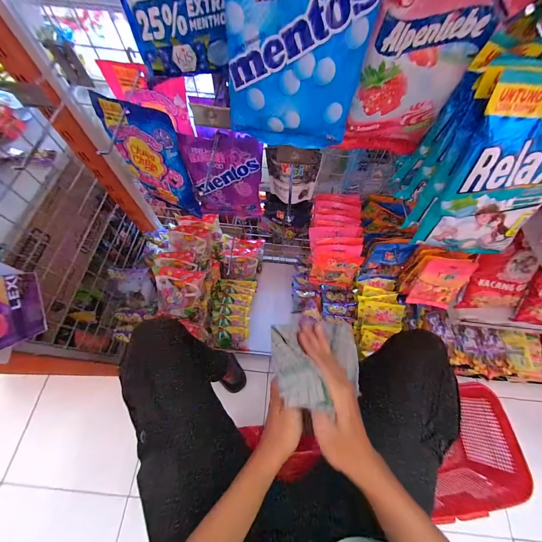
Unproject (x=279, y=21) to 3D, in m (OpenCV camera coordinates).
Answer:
(0.007, -0.215, 0.213)

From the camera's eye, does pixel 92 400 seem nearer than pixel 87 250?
No

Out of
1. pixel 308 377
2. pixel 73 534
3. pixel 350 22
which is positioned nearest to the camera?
pixel 350 22

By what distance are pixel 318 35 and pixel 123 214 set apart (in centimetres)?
78.8

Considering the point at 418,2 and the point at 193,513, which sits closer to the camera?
the point at 418,2

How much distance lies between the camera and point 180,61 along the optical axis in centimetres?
31.0

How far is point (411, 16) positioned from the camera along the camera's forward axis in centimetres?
23.4

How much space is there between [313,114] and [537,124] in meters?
0.216

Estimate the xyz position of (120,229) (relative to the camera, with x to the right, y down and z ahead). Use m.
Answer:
(-0.488, -0.136, 0.802)

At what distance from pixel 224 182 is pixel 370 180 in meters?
0.343

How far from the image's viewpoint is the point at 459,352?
0.761 metres

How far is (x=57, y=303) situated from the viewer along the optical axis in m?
0.600

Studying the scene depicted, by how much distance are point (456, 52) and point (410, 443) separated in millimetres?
601

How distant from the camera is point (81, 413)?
97.0cm

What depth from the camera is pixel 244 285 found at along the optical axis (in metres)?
0.871

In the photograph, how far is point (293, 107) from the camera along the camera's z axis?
0.262 meters

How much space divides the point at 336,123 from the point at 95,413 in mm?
1322

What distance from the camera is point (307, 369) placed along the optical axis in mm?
288

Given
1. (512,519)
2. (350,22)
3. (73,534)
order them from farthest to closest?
(512,519), (73,534), (350,22)

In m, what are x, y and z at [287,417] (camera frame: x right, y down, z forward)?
(0.020, 0.178, 0.300)

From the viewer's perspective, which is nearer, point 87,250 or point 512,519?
point 87,250

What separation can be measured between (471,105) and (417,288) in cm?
40.5

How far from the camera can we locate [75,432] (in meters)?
0.943
